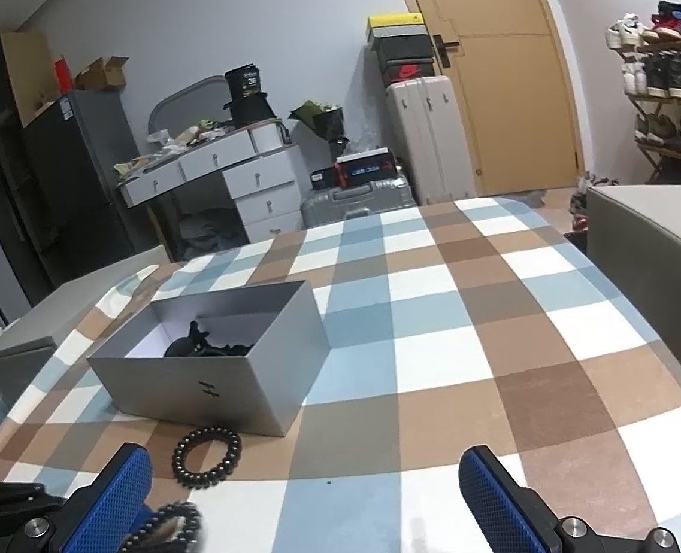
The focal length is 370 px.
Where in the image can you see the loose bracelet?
[206, 458]

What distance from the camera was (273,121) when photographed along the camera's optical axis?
1.71 metres

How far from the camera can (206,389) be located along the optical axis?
0.21 metres

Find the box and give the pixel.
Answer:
(202,392)

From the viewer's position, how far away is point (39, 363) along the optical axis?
459 millimetres

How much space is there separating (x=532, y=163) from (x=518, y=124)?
0.26 m

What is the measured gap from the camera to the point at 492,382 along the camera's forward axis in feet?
0.70

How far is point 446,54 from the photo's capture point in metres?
1.82

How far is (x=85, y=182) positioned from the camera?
67.37 inches

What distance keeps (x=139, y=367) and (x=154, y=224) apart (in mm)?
2017

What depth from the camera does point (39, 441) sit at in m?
0.26

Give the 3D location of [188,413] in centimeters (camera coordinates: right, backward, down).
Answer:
(-11.0, -23.7, 9.7)

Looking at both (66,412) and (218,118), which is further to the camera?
(218,118)

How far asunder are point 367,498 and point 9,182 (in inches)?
115.69

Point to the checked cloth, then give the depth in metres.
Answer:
(478, 343), 0.254 metres

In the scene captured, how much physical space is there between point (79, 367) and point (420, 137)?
1.56 meters

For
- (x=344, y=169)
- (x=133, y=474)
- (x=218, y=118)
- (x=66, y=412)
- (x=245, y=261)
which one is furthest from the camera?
(x=218, y=118)

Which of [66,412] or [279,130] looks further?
[279,130]

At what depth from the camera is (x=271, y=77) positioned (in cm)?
192.6

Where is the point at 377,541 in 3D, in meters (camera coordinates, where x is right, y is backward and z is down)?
(0.020, -0.136, 0.119)
